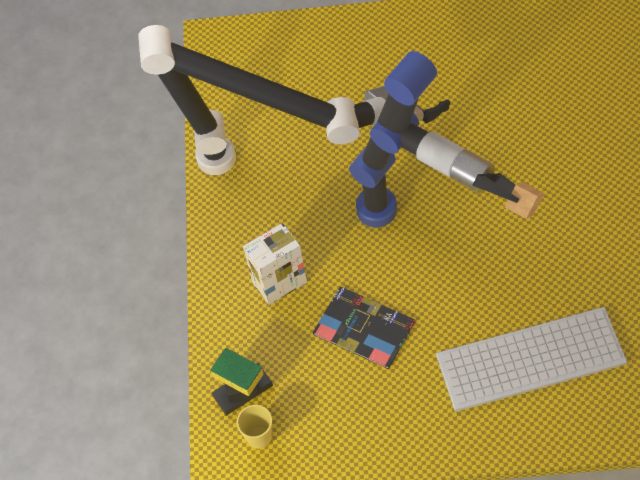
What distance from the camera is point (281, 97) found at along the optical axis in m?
2.959

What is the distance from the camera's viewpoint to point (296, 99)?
9.737ft

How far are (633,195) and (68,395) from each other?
5.054 feet

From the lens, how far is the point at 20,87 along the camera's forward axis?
4.277m

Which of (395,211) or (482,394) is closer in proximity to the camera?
(482,394)

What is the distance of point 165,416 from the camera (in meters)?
3.724

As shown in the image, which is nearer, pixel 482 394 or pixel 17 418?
pixel 482 394

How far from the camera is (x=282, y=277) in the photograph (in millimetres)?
3020

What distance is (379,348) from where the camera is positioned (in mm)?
3000

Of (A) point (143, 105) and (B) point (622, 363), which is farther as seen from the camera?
(A) point (143, 105)

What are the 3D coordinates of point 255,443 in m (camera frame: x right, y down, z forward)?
(-0.126, 0.399, 2.886)

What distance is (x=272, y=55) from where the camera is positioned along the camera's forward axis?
3402 millimetres

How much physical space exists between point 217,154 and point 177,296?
774mm

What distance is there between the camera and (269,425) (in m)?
2.902

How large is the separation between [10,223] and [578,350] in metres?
1.773

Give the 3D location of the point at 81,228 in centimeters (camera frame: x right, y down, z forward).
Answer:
(-65.1, -3.1, 402.2)

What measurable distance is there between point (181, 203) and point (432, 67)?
1536mm
